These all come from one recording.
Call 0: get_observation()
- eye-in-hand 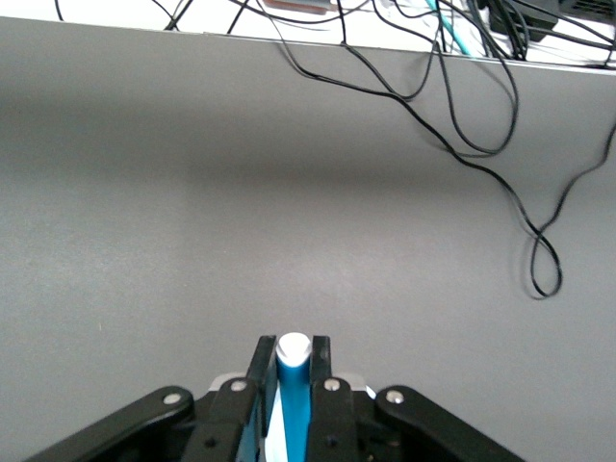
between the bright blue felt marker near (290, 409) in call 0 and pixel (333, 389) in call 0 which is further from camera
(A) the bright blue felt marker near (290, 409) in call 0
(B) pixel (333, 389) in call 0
A
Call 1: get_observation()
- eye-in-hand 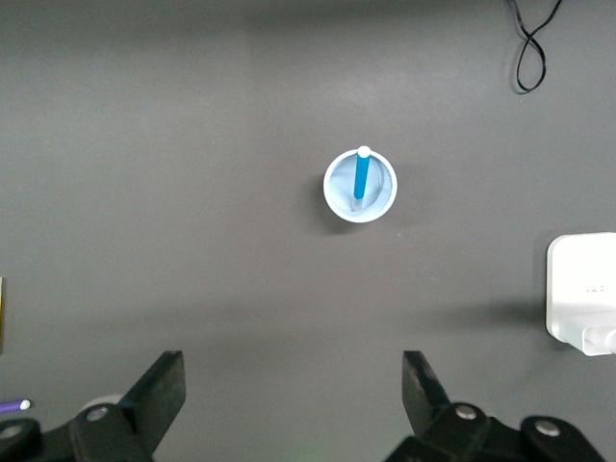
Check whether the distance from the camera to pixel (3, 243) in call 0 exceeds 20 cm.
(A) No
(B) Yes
B
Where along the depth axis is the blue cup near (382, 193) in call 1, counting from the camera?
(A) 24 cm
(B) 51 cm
B
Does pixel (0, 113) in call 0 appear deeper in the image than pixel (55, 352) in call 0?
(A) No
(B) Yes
B
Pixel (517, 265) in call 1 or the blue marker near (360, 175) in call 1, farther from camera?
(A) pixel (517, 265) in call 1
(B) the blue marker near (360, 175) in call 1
A
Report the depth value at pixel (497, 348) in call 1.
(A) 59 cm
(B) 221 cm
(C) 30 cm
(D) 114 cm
A
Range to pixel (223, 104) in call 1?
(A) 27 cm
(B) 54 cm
B
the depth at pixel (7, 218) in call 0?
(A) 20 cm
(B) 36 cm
B
